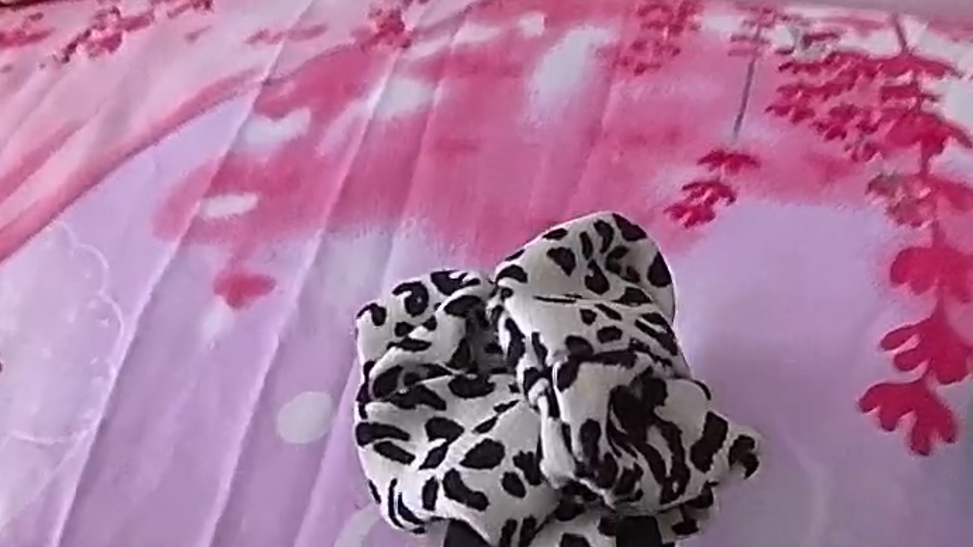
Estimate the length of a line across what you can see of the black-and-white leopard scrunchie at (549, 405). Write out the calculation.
Physical size ≈ 4.9 cm
Edge pixels: (396, 529), (695, 376)
Size in pixels = √((695 - 396)² + (529 - 376)²) = 336 px
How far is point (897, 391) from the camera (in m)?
0.177
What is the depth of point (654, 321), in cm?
13.3
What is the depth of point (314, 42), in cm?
29.4
